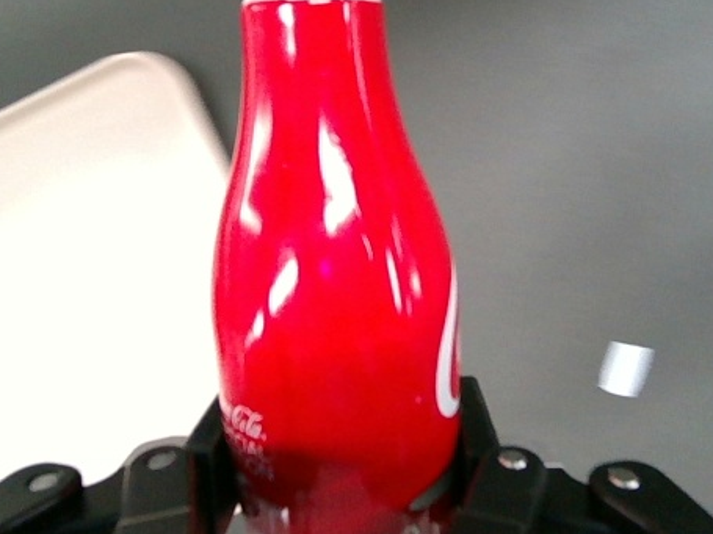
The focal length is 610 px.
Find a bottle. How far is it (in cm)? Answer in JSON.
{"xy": [336, 284], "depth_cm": 10.0}
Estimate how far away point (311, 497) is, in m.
0.109
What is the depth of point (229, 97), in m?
0.351
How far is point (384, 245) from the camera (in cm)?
10.2
